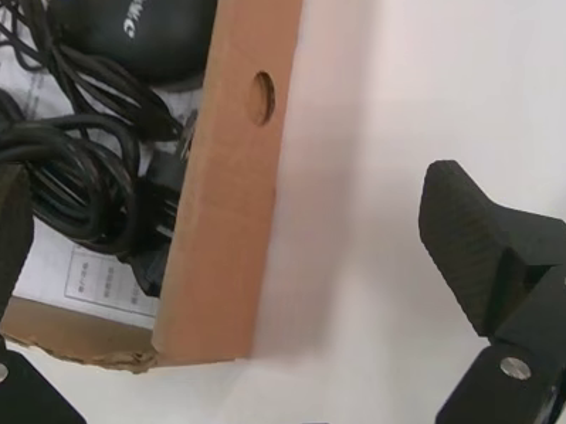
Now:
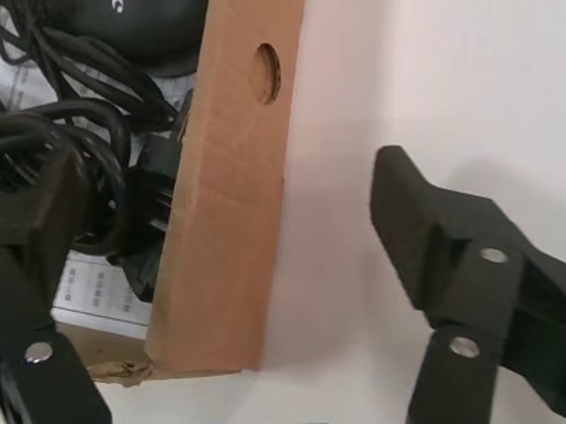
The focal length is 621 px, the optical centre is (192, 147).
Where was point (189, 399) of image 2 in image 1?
[186, 383]
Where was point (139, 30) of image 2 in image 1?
[148, 51]
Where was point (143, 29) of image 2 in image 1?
[152, 50]
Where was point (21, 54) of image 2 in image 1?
[38, 64]
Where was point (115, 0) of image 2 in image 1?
[127, 25]
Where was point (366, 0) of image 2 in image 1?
[355, 28]
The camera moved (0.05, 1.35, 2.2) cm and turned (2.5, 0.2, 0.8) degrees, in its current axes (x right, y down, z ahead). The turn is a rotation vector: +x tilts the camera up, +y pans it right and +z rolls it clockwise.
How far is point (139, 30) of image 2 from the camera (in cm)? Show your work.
In image 1: (148, 51)
Lens distortion: small
Without the rotation = (148, 51) rotated by (-2.5, -0.2, -0.8) degrees = (145, 79)
Parallax in y = 79 − 30 = 49 px
Pixels from centre = 79 − 147 = -68 px
Depth = (focal length × move down − pixels from centre × move ahead) / parallax = (621 × 1.35 − (-68) × 2.2) / 49 = (838.35 − (-149.6)) / 49 = 987.95 / 49 = 20.2 cm
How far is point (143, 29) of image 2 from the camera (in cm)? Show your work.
In image 1: (152, 50)
Lens distortion: small
Without the rotation = (152, 50) rotated by (-2.5, -0.2, -0.8) degrees = (149, 78)
Parallax in y = 78 − 29 = 49 px
Pixels from centre = 78 − 147 = -69 px
Depth = (focal length × move down − pixels from centre × move ahead) / parallax = (621 × 1.35 − (-69) × 2.2) / 49 = (838.35 − (-151.8)) / 49 = 990.15 / 49 = 20.2 cm
